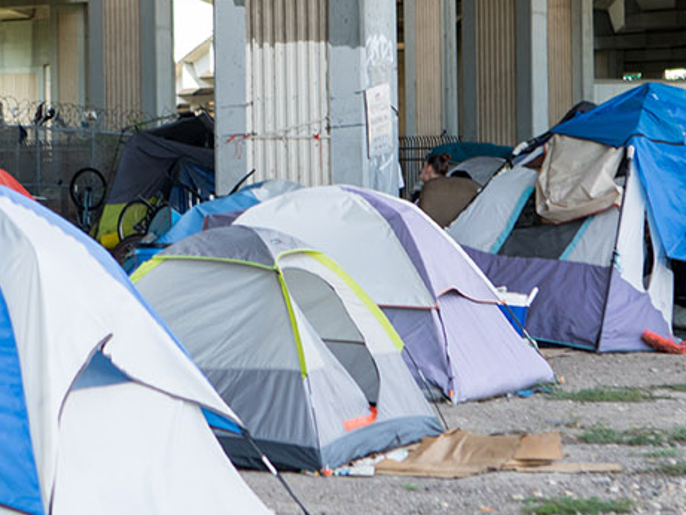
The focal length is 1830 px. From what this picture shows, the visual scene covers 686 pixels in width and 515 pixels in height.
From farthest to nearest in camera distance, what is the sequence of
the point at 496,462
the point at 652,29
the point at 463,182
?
the point at 652,29 > the point at 463,182 > the point at 496,462

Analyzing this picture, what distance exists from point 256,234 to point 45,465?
11.2ft

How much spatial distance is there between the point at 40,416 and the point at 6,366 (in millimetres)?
221

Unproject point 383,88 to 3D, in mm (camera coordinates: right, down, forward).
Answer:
(359, -1533, 16862)

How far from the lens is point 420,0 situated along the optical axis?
32.5m

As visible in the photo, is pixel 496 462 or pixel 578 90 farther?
pixel 578 90

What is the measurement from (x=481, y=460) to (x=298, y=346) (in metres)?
1.00

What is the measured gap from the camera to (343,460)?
27.7 ft

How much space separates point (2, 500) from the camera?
547 cm

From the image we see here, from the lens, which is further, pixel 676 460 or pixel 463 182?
pixel 463 182

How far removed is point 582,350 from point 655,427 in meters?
4.04

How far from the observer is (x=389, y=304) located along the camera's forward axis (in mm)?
10599

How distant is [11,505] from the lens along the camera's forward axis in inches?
215

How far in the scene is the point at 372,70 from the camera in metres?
16.7

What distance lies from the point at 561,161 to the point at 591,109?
2.68 ft

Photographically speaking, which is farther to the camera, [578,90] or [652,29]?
[652,29]

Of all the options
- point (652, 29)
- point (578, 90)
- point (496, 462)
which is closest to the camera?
point (496, 462)

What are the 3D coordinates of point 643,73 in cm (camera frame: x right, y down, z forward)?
(1089, -665, 6786)

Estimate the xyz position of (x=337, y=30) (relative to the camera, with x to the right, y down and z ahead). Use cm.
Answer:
(-6, -204, 1671)

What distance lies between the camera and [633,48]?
61.6 m

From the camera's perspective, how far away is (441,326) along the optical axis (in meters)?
10.8

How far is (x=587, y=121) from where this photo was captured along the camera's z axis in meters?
13.9

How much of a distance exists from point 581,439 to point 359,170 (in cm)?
765
